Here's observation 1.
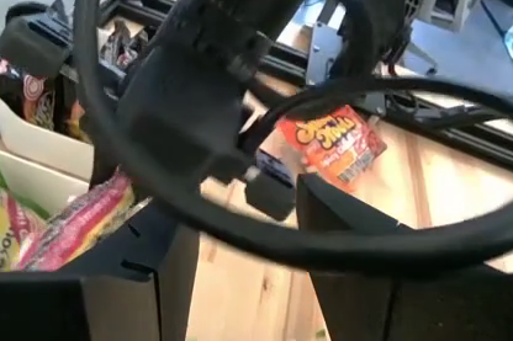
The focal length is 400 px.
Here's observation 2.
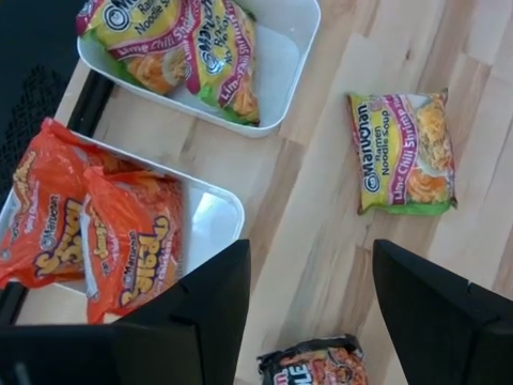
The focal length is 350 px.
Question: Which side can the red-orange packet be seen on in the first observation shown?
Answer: Right.

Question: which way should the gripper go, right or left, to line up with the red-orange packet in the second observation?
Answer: Left.

